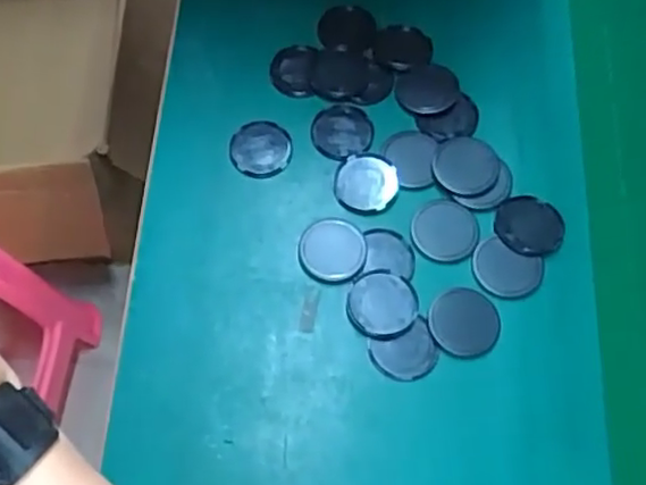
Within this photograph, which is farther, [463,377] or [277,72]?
[277,72]

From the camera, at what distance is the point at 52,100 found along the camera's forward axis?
1.180 meters

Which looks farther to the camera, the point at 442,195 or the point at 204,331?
the point at 442,195

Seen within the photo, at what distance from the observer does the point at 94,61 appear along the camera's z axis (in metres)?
1.187

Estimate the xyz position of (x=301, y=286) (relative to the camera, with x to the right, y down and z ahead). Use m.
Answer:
(-0.017, 0.034, 0.536)

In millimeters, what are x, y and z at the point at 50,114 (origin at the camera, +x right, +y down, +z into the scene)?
(-461, -218, 1159)

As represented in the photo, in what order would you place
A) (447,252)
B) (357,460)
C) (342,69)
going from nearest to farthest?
(357,460) < (447,252) < (342,69)

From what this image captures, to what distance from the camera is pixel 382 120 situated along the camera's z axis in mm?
596

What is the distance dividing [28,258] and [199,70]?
61.4 cm

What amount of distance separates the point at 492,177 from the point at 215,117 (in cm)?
23.2

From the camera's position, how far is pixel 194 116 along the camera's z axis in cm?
59.1

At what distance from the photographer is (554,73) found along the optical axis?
692 mm

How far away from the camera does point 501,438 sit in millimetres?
515

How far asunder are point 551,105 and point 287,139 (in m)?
0.258

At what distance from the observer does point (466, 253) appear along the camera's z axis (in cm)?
55.4

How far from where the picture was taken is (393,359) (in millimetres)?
517

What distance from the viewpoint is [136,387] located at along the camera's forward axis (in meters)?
0.489

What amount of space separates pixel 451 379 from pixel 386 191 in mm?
152

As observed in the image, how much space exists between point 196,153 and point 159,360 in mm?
176

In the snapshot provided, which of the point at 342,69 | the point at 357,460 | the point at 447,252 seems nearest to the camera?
the point at 357,460

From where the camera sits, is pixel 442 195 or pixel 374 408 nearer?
pixel 374 408

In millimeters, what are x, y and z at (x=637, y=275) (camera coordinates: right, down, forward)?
(792, 85, 1874)

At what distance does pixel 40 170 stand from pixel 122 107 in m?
0.172
